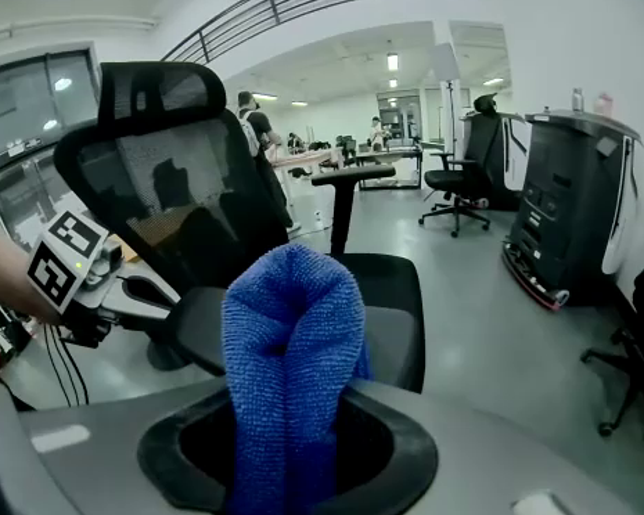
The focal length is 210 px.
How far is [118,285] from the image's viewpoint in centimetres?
17.1

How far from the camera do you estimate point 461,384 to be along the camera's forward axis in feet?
2.508

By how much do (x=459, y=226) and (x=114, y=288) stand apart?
2.183m

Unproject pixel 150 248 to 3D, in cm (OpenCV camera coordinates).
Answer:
(-33.3, -2.2, 32.7)

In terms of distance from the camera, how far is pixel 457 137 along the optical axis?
2.189m

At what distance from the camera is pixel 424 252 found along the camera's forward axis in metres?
1.645

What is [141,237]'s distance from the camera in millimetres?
315

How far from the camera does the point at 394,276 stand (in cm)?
60.8

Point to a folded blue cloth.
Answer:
(294, 341)

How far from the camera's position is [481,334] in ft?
3.108

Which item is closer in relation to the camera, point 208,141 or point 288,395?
point 288,395

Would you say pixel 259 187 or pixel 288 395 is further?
pixel 259 187

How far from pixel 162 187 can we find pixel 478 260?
1874 millimetres

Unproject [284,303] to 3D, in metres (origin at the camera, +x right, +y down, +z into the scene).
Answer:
(-0.014, 0.018, 0.077)

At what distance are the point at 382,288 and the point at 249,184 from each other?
0.492 meters

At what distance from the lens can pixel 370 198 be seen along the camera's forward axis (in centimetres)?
303.7

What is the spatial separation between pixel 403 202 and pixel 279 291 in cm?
290.5

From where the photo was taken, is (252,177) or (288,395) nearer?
(288,395)
